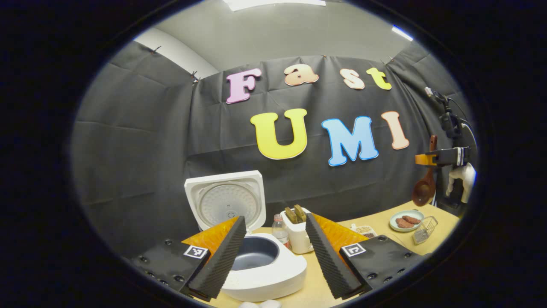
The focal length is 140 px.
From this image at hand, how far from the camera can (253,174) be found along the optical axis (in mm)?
440

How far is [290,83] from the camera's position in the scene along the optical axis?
2.879ft

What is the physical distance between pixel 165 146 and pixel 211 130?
1.190 ft

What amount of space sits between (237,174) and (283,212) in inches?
14.70

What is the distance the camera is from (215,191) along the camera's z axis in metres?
0.398

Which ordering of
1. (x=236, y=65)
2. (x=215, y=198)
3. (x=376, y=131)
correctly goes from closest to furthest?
(x=215, y=198), (x=376, y=131), (x=236, y=65)

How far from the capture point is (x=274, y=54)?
1.886m

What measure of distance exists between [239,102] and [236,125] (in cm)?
21.6

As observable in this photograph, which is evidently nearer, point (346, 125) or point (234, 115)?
point (346, 125)

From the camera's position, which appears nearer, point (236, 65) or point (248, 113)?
point (248, 113)

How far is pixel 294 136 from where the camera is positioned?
81.8 cm

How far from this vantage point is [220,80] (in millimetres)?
978

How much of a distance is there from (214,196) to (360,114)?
3.261ft

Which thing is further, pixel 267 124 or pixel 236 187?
pixel 267 124

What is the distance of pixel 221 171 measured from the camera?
86.0cm

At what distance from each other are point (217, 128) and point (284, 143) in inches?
19.06

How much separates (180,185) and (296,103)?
3.325 ft

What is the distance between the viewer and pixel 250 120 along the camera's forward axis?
2.874 feet

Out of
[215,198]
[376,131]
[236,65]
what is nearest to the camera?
[215,198]

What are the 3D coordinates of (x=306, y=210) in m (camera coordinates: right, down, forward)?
(0.162, 0.314, 0.622)

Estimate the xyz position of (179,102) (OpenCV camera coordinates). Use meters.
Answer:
(-0.760, -0.483, 0.828)

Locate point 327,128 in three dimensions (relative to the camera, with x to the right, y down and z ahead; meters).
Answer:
(0.336, -0.187, 0.794)

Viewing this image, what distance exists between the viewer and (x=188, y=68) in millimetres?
1405
